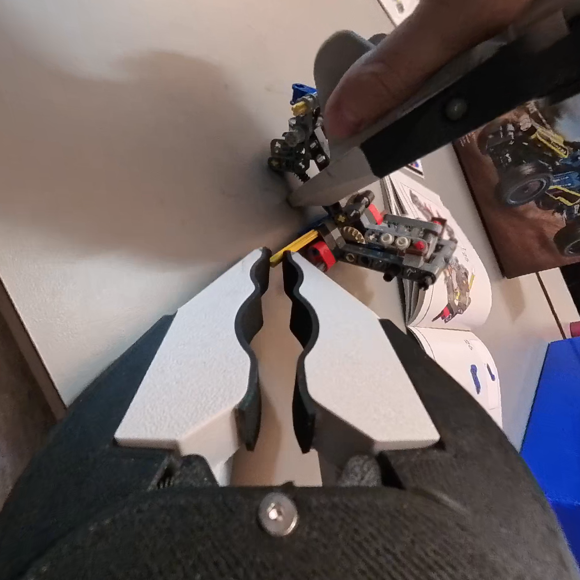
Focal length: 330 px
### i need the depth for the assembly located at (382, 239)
It's roughly 6.6 inches from the lens.

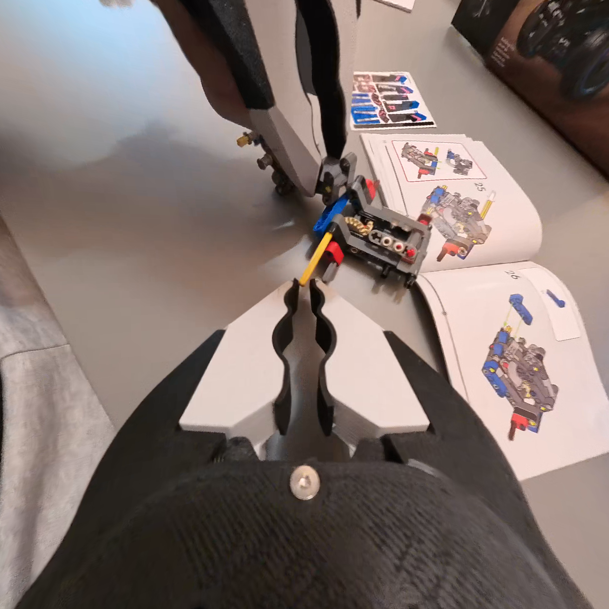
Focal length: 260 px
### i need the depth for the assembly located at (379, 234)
It's roughly 6.3 inches from the lens.

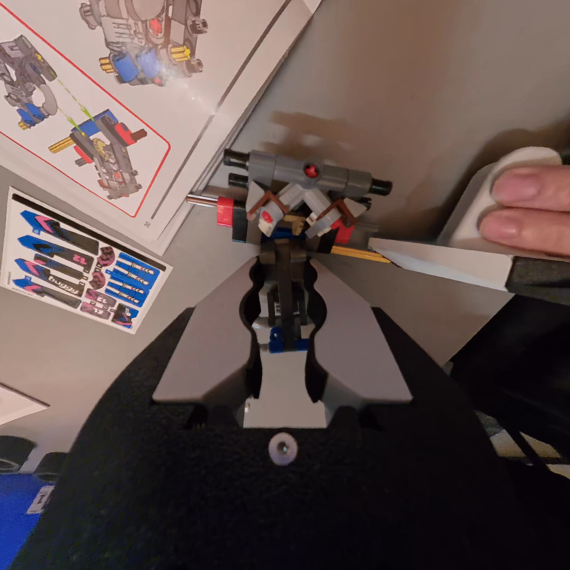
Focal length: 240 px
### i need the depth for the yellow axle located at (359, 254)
It's roughly 5.7 inches from the lens.

